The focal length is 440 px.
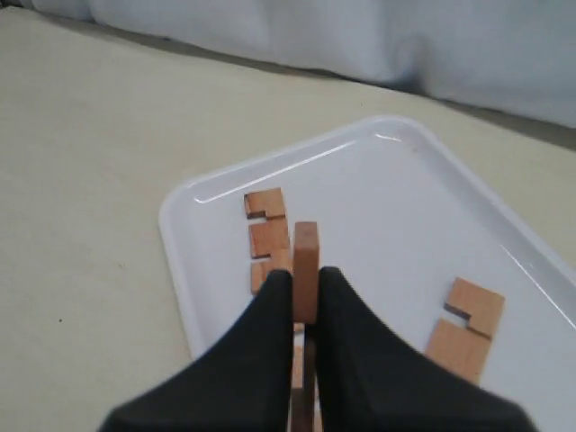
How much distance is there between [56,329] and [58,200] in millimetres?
108

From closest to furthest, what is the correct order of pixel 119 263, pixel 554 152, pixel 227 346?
1. pixel 227 346
2. pixel 119 263
3. pixel 554 152

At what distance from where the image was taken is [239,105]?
386mm

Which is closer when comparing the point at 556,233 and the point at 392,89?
the point at 556,233

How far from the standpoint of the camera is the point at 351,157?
322 mm

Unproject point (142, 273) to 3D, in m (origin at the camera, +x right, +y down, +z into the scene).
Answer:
(-0.089, 0.046, 0.273)

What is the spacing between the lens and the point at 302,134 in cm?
35.1

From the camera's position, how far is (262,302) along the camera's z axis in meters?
0.096

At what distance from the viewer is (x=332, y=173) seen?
12.34 inches

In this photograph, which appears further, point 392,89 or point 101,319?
point 392,89

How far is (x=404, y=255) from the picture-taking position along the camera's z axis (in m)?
0.262

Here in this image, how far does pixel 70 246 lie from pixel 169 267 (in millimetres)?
77

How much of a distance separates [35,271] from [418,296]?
0.763ft

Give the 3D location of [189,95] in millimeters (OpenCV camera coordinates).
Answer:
(-89, -93, 403)

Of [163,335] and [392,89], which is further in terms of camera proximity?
[392,89]

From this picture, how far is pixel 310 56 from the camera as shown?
387 mm

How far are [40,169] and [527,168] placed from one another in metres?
0.359

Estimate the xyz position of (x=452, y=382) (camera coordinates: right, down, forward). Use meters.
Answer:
(0.024, 0.026, 0.064)

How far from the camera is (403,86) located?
37.8 cm

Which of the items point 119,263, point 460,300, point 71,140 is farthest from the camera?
point 71,140

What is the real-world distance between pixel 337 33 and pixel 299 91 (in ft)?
0.192

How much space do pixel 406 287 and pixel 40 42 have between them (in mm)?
484

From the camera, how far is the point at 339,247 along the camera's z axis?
10.59 inches
